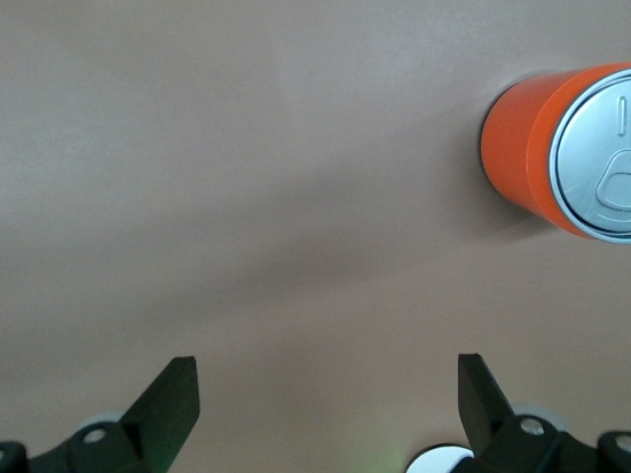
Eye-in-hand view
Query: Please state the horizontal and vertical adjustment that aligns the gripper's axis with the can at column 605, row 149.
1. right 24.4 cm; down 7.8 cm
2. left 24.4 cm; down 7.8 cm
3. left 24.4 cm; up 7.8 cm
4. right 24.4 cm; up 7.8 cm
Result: 4. right 24.4 cm; up 7.8 cm
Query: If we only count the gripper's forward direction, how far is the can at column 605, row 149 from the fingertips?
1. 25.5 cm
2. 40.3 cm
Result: 1. 25.5 cm
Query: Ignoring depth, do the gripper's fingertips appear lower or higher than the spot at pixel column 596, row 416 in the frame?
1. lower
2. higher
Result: 2. higher
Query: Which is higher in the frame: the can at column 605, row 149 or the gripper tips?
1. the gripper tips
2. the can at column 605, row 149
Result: 2. the can at column 605, row 149
